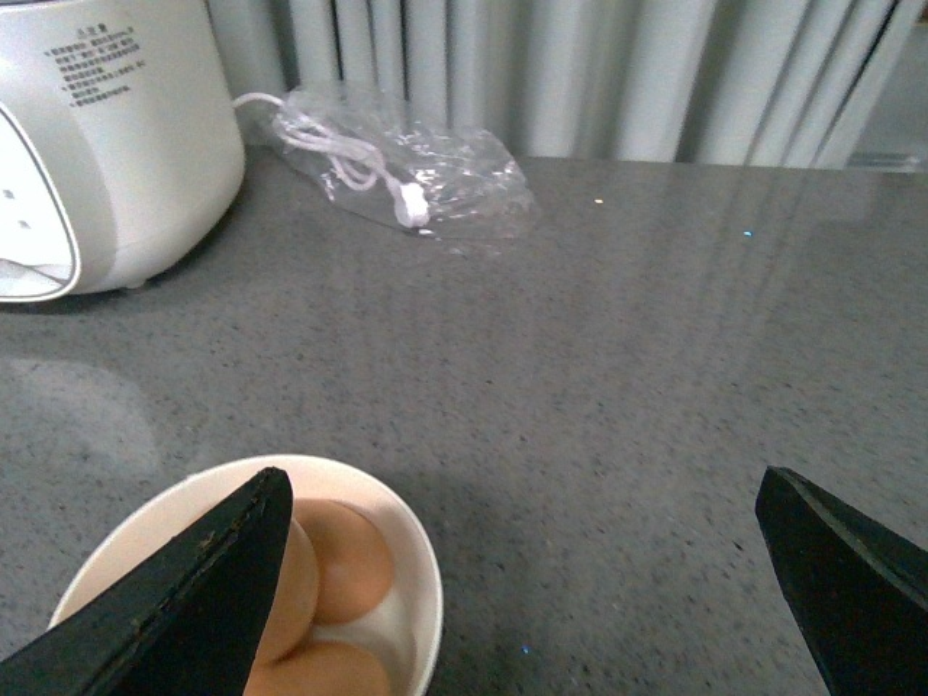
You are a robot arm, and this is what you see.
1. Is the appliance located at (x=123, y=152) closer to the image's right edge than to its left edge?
No.
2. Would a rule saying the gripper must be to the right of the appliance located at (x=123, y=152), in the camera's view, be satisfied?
Yes.
